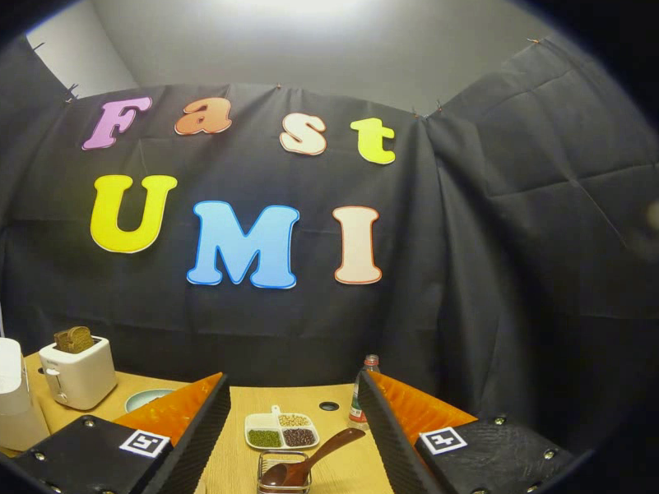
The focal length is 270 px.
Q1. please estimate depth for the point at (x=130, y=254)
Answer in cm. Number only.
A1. 68.5

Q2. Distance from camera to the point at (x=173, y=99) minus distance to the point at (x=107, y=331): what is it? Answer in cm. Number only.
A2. 20.1

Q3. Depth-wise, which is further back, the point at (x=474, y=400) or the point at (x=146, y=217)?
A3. point at (x=146, y=217)

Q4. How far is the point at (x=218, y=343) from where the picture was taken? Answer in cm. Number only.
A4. 72.6

